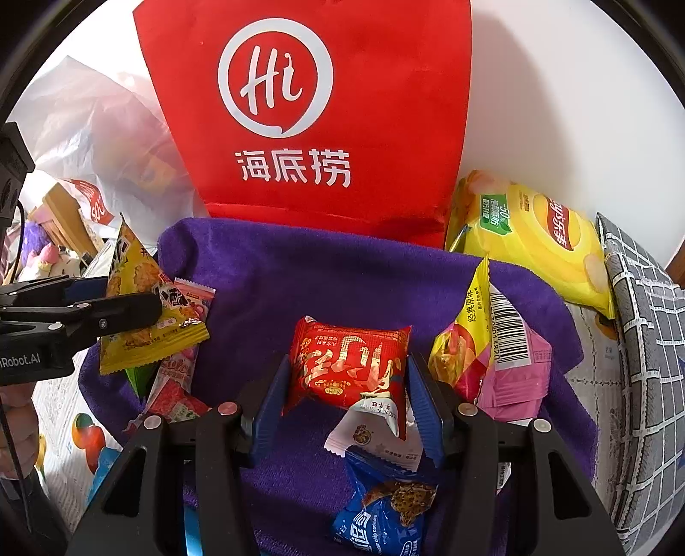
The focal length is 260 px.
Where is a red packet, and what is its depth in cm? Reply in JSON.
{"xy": [349, 367], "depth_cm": 10.3}
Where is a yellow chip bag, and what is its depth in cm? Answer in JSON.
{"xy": [534, 239], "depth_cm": 17.0}
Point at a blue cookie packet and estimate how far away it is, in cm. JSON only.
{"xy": [385, 509], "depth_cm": 9.6}
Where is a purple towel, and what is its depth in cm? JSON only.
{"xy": [299, 273], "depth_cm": 21.3}
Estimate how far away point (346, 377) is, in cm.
10.1
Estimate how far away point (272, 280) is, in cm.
21.1
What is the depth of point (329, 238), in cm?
19.4
